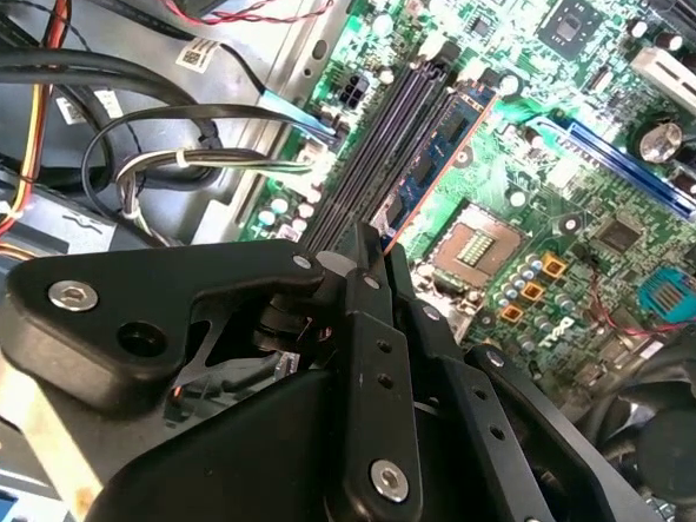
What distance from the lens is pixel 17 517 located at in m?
0.141

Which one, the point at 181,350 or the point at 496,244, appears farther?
the point at 496,244

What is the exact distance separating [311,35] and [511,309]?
0.186 meters

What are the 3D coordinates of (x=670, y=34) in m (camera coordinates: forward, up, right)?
(0.204, 0.100, 0.142)

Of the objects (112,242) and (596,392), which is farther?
(596,392)

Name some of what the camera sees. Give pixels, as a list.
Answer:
- ram [443,133]

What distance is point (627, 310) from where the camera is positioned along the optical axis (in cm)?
28.2

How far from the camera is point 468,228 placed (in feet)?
0.831

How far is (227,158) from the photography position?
181mm

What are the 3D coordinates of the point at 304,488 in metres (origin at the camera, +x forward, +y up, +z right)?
(0.063, -0.031, -0.006)

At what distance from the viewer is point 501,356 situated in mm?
117

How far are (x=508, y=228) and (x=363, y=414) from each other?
207 millimetres

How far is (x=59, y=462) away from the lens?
0.063 metres

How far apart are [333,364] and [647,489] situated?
0.690 ft

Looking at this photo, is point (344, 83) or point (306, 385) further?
point (344, 83)

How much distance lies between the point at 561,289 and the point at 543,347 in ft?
0.146

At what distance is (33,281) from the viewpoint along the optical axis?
0.220 ft

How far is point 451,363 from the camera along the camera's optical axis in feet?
0.318
